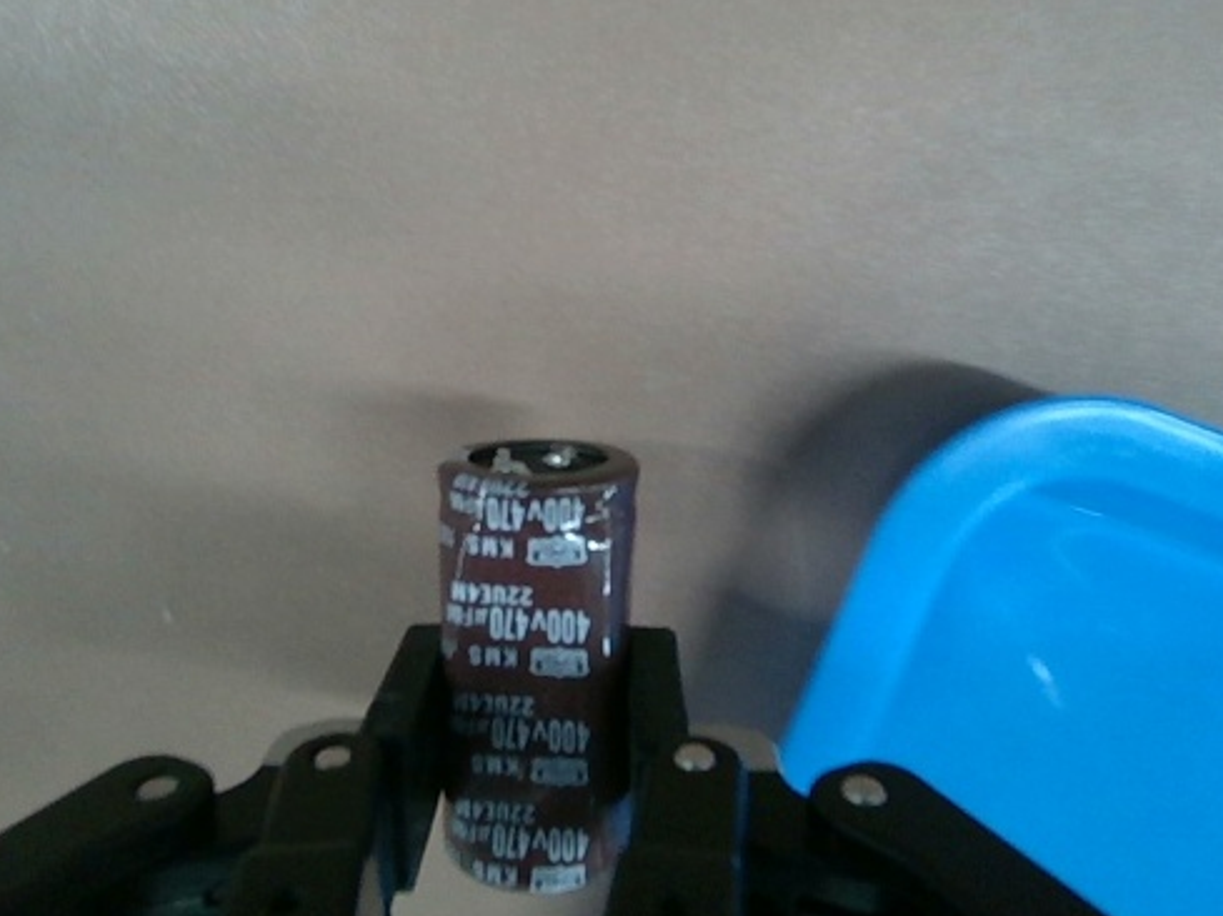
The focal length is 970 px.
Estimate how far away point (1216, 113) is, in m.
0.179
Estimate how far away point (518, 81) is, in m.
0.172
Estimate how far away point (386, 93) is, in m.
0.171
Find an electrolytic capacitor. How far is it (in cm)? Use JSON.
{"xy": [531, 661], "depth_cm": 13.1}
